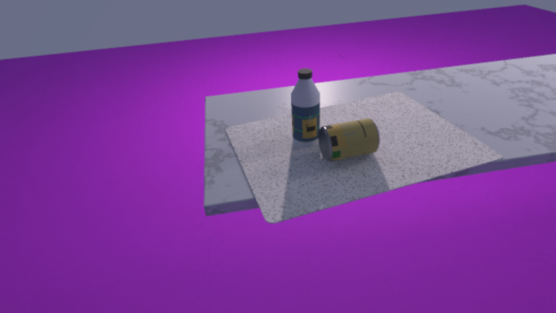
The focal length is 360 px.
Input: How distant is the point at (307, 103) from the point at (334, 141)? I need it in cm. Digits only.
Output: 10
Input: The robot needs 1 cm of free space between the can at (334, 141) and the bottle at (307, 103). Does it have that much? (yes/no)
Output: yes
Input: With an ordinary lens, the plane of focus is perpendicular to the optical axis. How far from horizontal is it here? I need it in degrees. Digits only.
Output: 56
